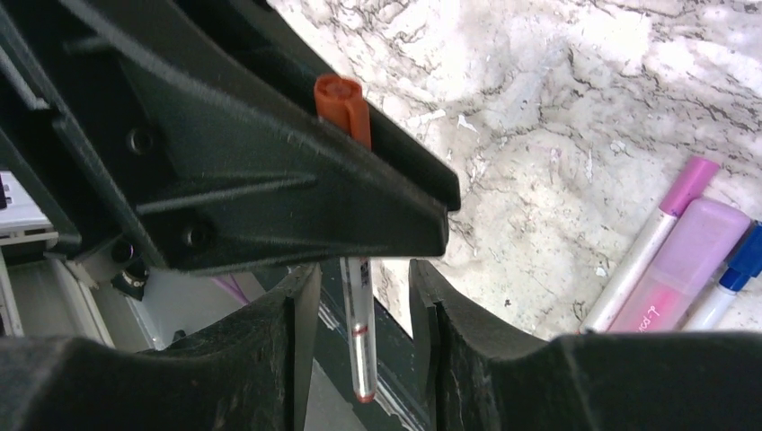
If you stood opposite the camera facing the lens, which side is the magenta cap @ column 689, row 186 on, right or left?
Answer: Left.
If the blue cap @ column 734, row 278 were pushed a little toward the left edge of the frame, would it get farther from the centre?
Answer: No.
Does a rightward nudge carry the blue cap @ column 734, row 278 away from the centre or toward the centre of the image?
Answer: Away from the centre.
